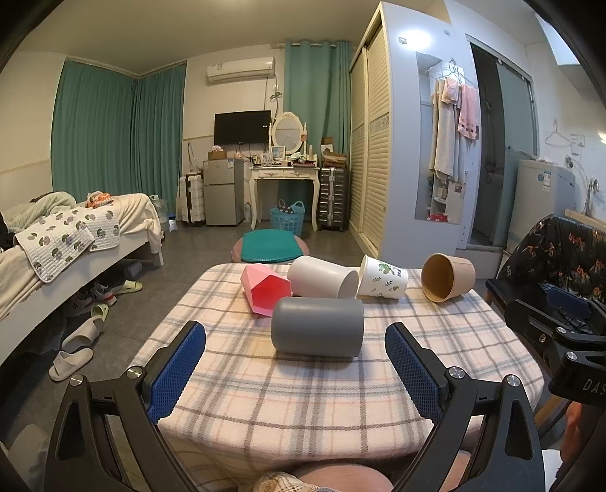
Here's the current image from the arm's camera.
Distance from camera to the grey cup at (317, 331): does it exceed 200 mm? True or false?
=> True
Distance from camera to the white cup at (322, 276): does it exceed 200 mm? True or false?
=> True
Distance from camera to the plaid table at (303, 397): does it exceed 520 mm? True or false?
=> False
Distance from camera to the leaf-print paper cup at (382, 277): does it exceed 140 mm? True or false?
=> True
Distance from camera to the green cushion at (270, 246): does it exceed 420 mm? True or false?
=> True
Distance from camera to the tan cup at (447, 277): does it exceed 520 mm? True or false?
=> False
